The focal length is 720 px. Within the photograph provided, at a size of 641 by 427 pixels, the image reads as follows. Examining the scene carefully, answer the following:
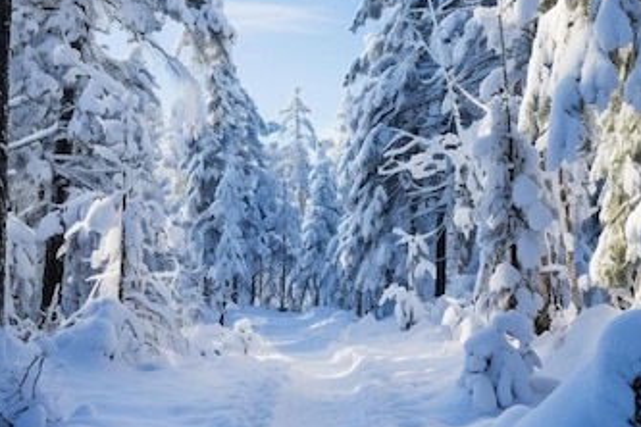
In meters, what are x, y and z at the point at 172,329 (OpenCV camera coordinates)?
(-2.73, 2.13, 13.16)

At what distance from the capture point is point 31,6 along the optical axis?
1411cm

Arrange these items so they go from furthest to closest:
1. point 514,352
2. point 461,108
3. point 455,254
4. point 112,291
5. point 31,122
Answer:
point 455,254 → point 461,108 → point 31,122 → point 112,291 → point 514,352

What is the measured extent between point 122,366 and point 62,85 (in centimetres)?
625

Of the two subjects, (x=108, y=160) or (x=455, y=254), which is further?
(x=455, y=254)

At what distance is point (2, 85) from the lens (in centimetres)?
831

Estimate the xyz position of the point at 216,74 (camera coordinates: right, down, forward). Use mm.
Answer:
(-2398, -3215, 16311)

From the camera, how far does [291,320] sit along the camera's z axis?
42034 millimetres

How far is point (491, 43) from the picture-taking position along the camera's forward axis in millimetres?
13317

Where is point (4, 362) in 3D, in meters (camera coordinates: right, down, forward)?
(-3.25, 1.53, 7.32)

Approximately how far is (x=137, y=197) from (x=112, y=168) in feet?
2.39

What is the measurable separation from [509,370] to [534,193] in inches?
171

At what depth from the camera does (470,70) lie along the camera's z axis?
19107 millimetres

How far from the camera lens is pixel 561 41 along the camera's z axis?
9.23 m

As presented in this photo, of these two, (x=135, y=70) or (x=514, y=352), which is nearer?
(x=514, y=352)

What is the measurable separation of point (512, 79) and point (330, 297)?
39.9m

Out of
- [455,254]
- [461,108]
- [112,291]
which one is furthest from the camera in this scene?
[455,254]

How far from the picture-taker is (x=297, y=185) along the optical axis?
62.7m

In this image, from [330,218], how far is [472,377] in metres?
42.4

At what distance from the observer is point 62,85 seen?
45.6ft

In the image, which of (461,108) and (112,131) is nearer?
(112,131)

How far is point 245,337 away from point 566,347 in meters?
9.27

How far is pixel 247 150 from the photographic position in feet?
141
